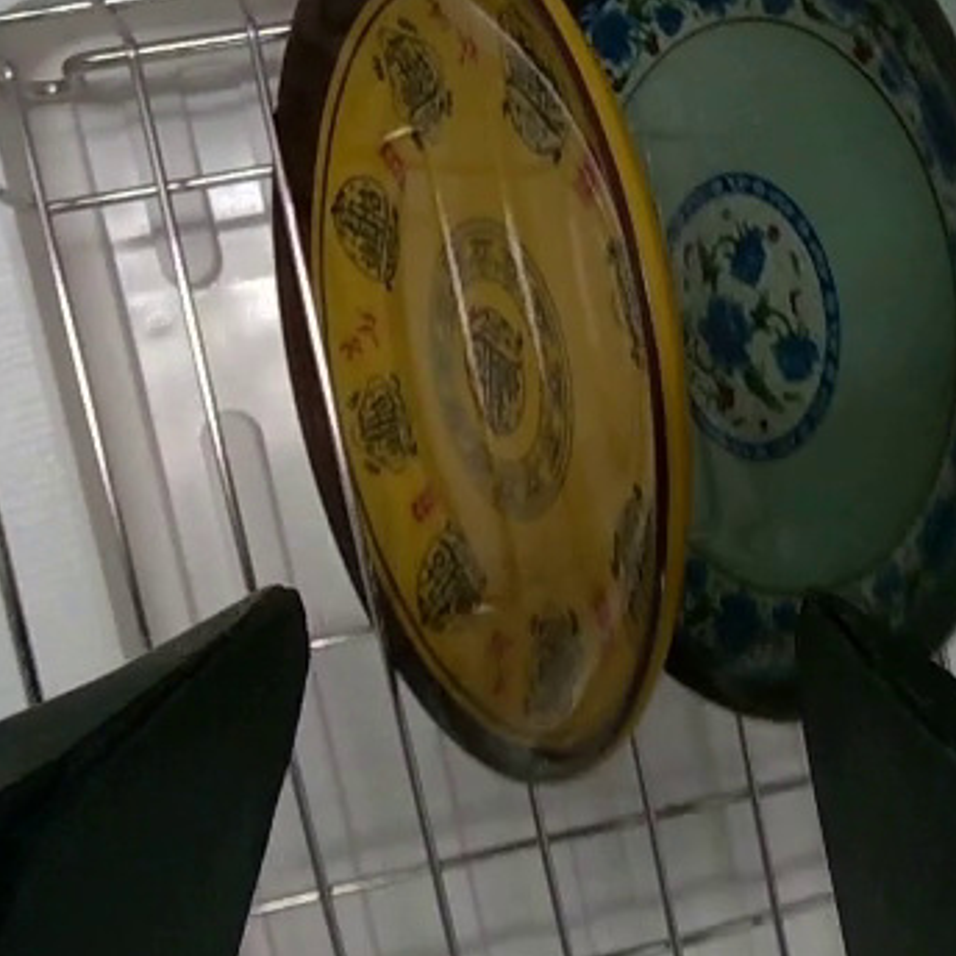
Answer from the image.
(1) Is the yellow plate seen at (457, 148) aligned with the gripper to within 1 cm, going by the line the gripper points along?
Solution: No
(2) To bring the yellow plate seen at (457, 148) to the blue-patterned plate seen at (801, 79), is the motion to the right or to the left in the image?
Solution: right
